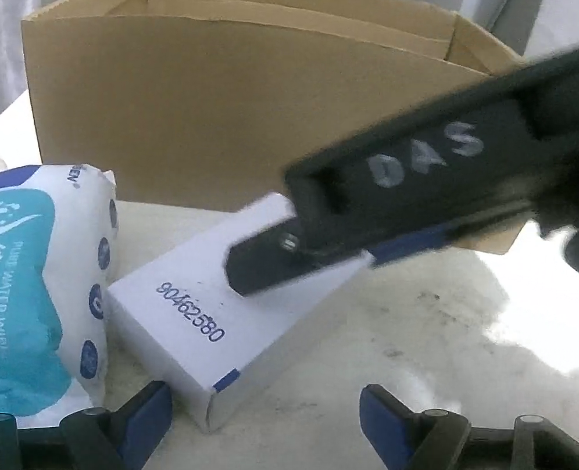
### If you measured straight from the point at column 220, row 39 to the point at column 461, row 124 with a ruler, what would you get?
13.2 cm

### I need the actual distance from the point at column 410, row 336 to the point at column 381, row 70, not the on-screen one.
12.0 cm

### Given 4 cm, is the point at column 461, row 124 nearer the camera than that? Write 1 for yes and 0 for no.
0

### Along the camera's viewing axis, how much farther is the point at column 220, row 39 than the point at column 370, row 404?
5.2 cm

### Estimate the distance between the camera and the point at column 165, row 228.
21.4 cm

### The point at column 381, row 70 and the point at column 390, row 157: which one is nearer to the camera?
the point at column 390, row 157

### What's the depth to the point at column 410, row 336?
18.9 cm

